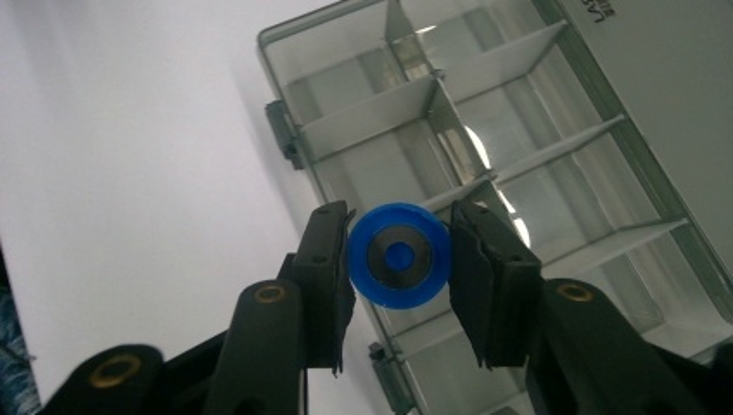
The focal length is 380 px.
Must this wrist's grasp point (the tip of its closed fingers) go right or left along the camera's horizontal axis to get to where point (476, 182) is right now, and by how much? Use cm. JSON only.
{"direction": "right", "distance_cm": 3.5}

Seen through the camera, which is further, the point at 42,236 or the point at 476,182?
the point at 42,236

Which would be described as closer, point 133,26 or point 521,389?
point 521,389

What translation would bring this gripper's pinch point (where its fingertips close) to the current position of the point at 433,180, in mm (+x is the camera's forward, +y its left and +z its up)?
(80, -26, 20)

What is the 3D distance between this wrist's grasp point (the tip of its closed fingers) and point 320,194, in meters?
0.05

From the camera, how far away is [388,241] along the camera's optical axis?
9.3cm

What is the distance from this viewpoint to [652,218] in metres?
0.19

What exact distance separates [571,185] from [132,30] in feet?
0.83

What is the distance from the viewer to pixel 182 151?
196mm

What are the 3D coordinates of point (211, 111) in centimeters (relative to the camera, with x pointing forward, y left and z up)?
(20.0, 8.2, 5.1)

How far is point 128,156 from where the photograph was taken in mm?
195

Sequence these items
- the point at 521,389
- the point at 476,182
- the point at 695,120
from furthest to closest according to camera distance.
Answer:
the point at 695,120 → the point at 521,389 → the point at 476,182

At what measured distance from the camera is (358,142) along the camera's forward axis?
19.3 cm

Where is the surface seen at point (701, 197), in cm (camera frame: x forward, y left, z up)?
(19.1, -17.1, 0.5)

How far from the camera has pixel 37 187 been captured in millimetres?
191

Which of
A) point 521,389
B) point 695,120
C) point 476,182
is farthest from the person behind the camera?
point 695,120

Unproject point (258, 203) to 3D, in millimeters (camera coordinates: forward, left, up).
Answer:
(191, 55, 2)

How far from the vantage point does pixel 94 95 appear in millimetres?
201

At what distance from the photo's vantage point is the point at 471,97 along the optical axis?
0.662ft

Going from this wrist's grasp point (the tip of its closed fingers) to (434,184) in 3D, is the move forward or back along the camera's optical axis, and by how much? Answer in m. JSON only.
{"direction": "forward", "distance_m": 0.080}

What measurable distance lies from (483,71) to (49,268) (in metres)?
0.23

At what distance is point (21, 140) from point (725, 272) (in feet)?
1.08

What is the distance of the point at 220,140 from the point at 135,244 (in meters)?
0.07

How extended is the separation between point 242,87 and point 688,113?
0.782 feet

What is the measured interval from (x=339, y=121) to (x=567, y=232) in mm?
127

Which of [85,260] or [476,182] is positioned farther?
[85,260]

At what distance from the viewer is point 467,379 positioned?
6.93 inches
